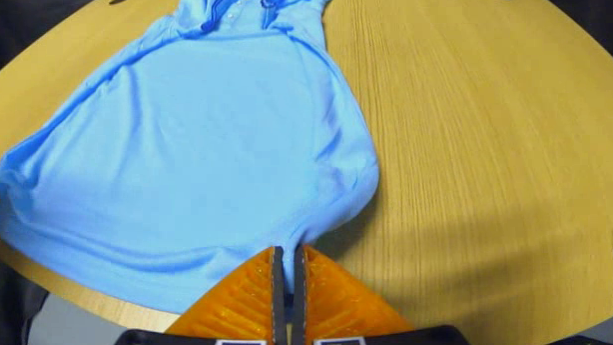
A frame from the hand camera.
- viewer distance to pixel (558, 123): 25.4 centimeters
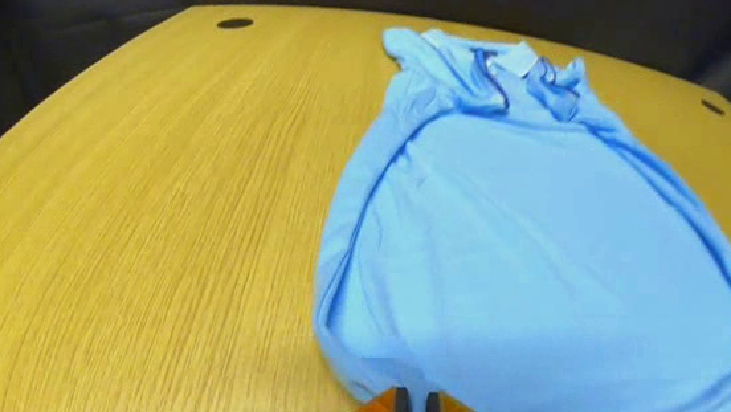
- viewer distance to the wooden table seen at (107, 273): 20.7 centimeters
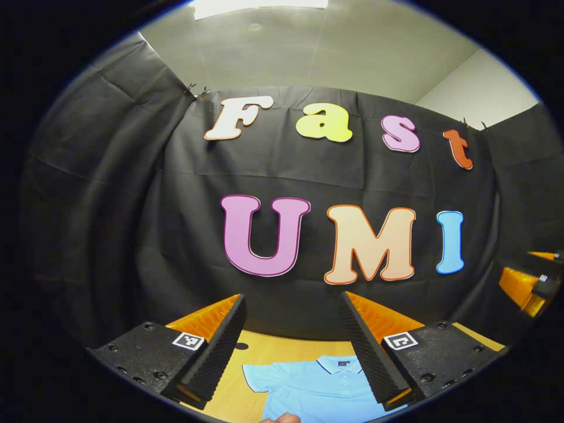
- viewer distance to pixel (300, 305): 55.8 centimeters
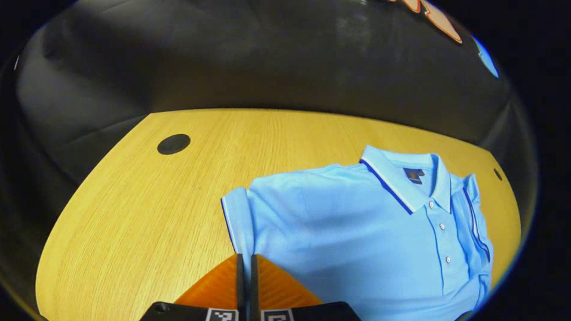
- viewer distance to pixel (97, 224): 12.0 centimeters
